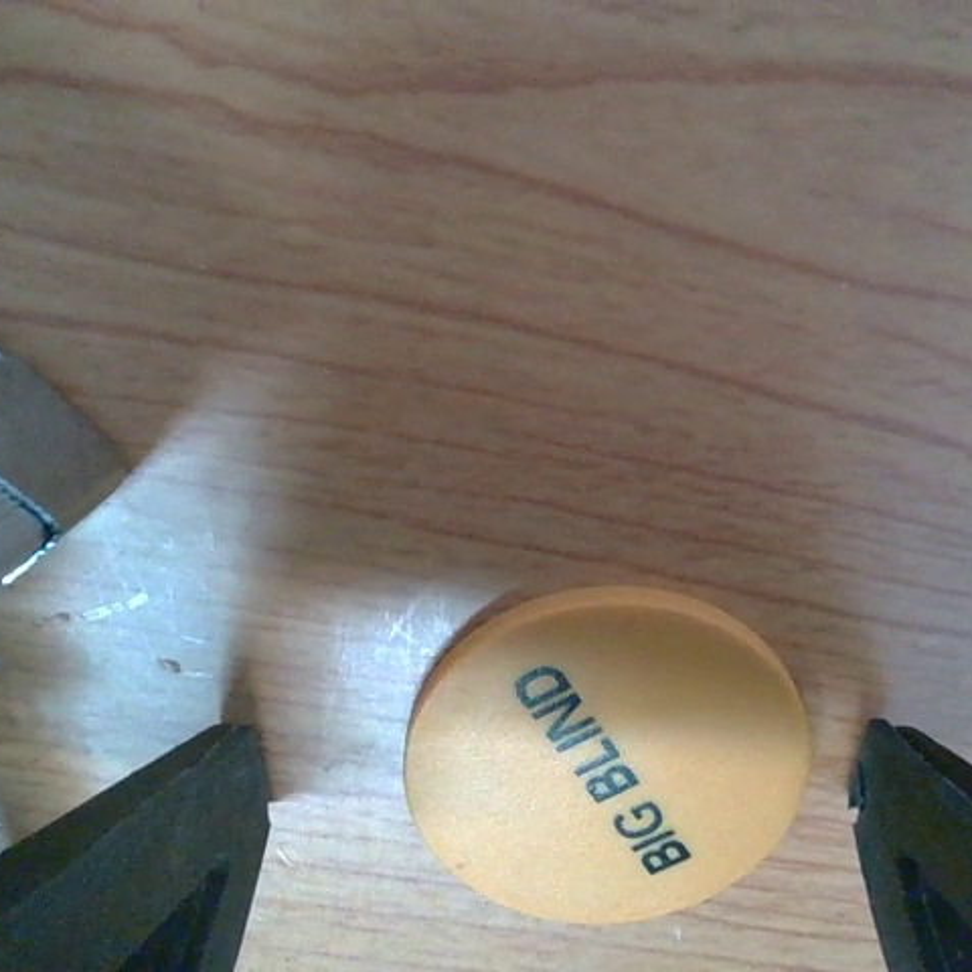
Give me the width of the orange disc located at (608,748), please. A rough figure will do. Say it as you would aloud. five centimetres
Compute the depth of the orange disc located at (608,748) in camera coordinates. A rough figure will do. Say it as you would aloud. nine centimetres
